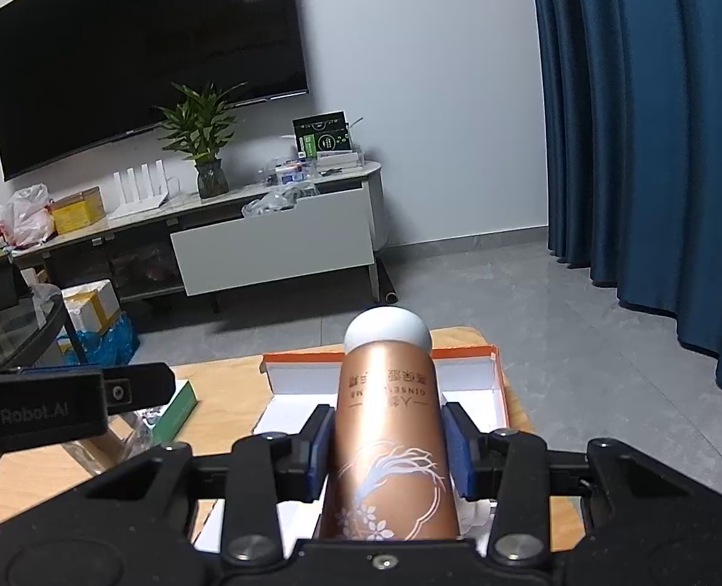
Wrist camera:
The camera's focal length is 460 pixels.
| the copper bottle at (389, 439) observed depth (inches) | 4 |
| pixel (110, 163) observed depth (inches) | 59 |
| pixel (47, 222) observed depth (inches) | 53 |
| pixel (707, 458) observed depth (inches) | 25 |
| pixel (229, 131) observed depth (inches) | 56 |
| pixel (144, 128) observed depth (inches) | 56 |
